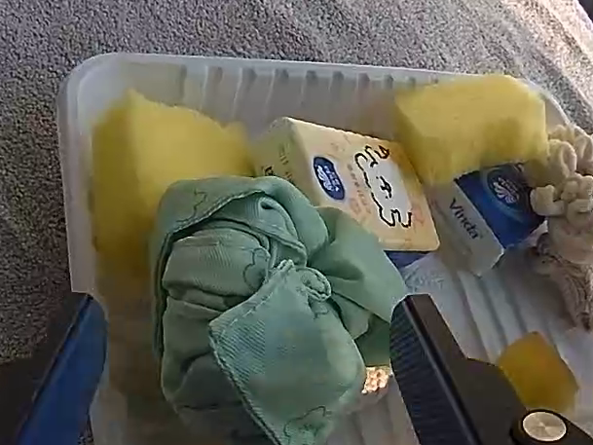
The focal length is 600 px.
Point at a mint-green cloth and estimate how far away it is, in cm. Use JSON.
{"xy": [274, 295], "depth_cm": 13.7}
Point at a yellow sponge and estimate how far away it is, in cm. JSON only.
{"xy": [457, 128], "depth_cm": 25.0}
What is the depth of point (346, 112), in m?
0.289
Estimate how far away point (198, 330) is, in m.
0.136
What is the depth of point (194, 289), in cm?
14.2
